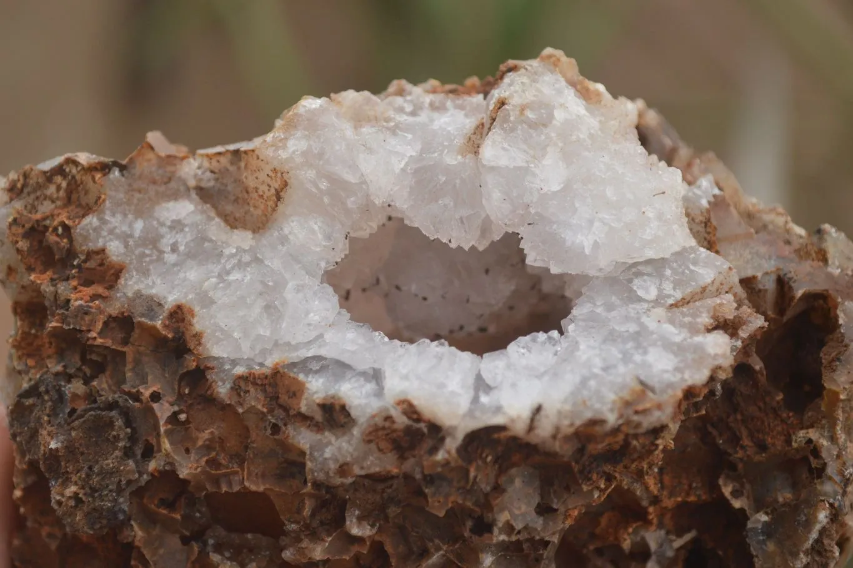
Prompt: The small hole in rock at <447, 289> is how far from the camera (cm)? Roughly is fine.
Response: Around 11 cm.

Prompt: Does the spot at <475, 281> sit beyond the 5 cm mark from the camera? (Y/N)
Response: Y.

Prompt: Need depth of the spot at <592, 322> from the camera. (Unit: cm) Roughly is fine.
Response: Around 9 cm.

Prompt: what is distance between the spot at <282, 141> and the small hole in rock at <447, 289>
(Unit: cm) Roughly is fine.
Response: Around 2 cm.

